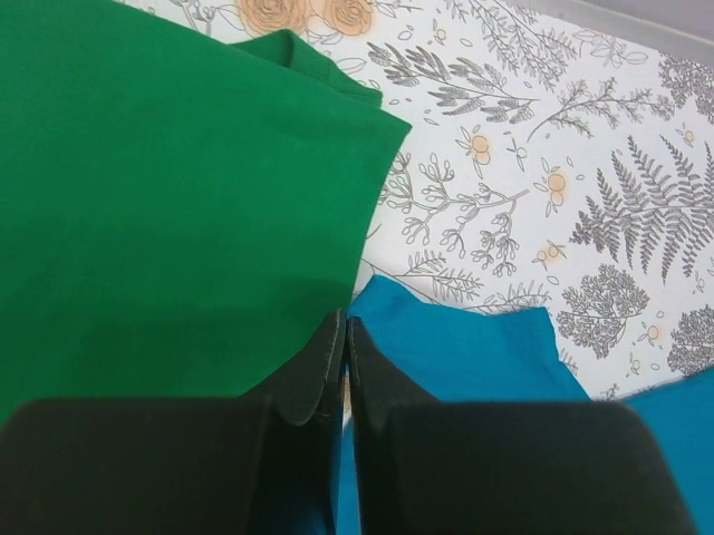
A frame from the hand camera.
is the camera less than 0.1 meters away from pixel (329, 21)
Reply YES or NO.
NO

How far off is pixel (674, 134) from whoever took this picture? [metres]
0.302

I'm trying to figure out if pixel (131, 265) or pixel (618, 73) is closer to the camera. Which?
pixel (131, 265)

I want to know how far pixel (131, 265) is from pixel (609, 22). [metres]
0.340

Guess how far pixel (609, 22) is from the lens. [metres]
0.298

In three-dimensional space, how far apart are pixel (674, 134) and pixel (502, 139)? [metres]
0.143

